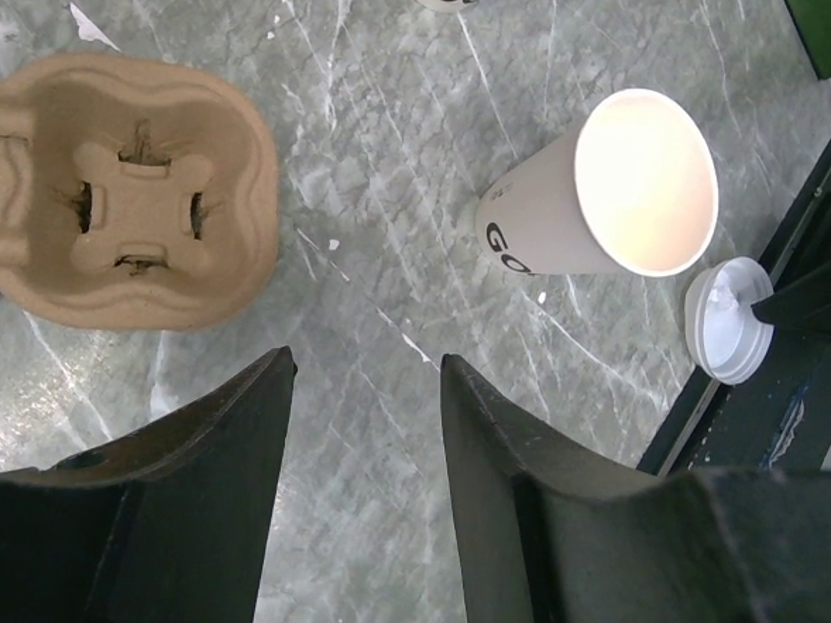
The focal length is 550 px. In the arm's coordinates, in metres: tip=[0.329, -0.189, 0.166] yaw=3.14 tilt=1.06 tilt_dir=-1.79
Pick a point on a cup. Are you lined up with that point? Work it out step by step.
Cup: at (620, 196)
Spot straight below the gripper: (273, 368)
Gap right in the image ≈ 0.187 m
Gap up in the image ≈ 0.102 m
Image right, in the arm's axes = (cos(yaw), sin(yaw)) = (cos(3.14), sin(3.14)) = (-1.000, 0.002)
Image up, in the arm's axes = (-sin(yaw), cos(yaw)) = (-0.002, -1.000)
Move = gap right * image right + gap up * image up = 0.187 * (-1.000, 0.002) + 0.102 * (-0.002, -1.000) = (-0.187, -0.102) m
Target = tip + move = (0.329, -0.189) + (-0.187, -0.102) = (0.142, -0.291) m
Length of the move = sqrt((-0.187)^2 + (-0.102)^2) = 0.213 m
Lined up (within 0.02 m)? 0.213 >= 0.02, so no
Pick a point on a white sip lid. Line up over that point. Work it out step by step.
White sip lid: at (730, 341)
Spot straight below the gripper: (273, 368)
Gap right in the image ≈ 0.335 m
Gap up in the image ≈ 0.025 m
Image right, in the arm's axes = (cos(yaw), sin(yaw)) = (cos(3.14), sin(3.14)) = (-1.000, 0.002)
Image up, in the arm's axes = (-sin(yaw), cos(yaw)) = (-0.002, -1.000)
Move = gap right * image right + gap up * image up = 0.335 * (-1.000, 0.002) + 0.025 * (-0.002, -1.000) = (-0.335, -0.024) m
Target = tip + move = (0.329, -0.189) + (-0.335, -0.024) = (-0.006, -0.213) m
Length of the move = sqrt((-0.335)^2 + (-0.024)^2) = 0.336 m
Lined up to begin with (within 0.02 m)? 0.336 >= 0.02, so no
